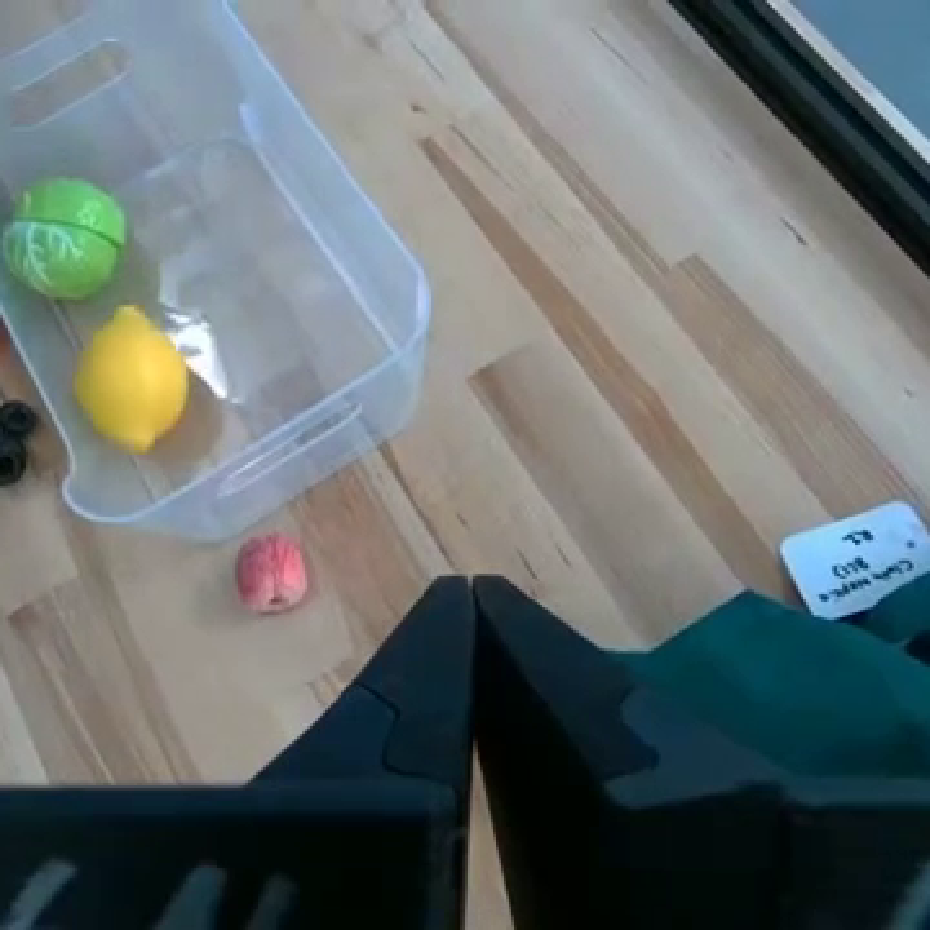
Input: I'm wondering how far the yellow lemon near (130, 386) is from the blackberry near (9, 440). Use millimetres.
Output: 68 millimetres.
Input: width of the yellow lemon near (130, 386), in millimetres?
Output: 46 millimetres.
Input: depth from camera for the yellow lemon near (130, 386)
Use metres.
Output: 0.338 metres.
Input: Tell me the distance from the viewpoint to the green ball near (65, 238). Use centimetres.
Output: 36.4 centimetres.
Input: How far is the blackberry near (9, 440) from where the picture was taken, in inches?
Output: 14.3 inches.
